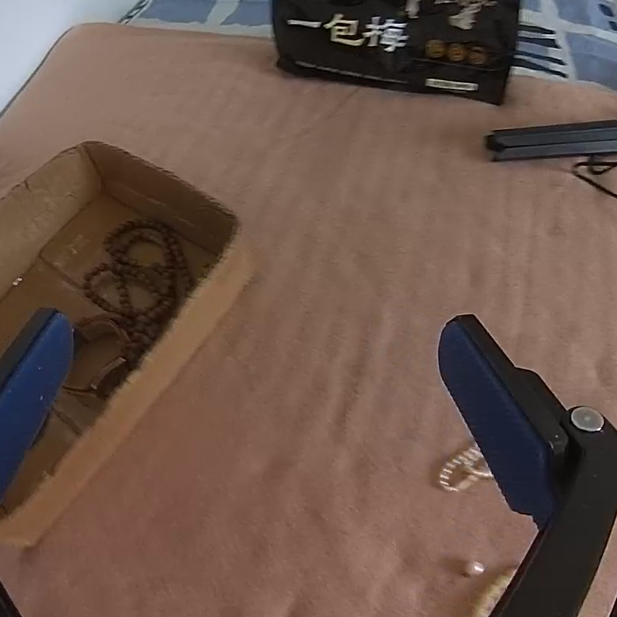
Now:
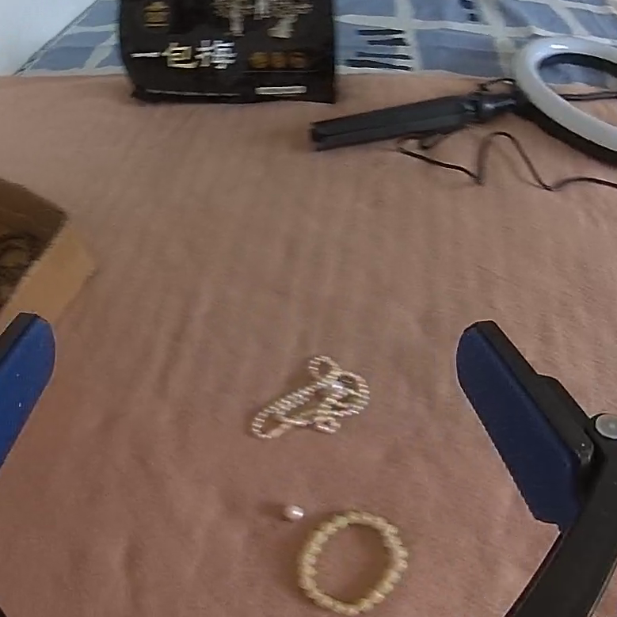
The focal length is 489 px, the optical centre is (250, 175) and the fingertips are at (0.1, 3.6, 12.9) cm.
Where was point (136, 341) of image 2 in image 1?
[307, 372]
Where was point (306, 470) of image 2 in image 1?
[489, 524]
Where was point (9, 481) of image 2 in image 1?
[146, 530]
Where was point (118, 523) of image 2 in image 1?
[284, 582]
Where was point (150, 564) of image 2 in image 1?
out of view
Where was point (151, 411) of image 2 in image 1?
[327, 457]
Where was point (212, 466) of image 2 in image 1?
[394, 521]
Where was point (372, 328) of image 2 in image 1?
[556, 373]
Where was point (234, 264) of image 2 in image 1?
[417, 288]
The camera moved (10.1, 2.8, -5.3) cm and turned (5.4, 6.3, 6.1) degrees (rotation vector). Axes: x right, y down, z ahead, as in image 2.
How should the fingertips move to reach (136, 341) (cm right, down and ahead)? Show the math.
Same point in image 1: (307, 372)
Lens distortion: too large to triangulate
Depth ≈ 32.9 cm
Right of the camera ≈ -8.2 cm
Down from the camera ≈ 11.9 cm
From the fingertips = (right, down, depth) − fingertips = (-8.2, 11.9, 32.9) − (0.1, 3.6, 12.9) = (-8.3, 8.3, 20.0) cm
Would the fingertips close on that exact spot? no
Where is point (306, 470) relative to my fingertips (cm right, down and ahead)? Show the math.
Same point in image 1: (489, 524)
Lens distortion: too large to triangulate
Depth ≈ 24.8 cm
Right of the camera ≈ 3.3 cm
Down from the camera ≈ 17.4 cm
From the fingertips = (right, down, depth) − fingertips = (3.3, 17.4, 24.8) − (0.1, 3.6, 12.9) = (3.2, 13.8, 11.9) cm
Would the fingertips close on that exact spot? no
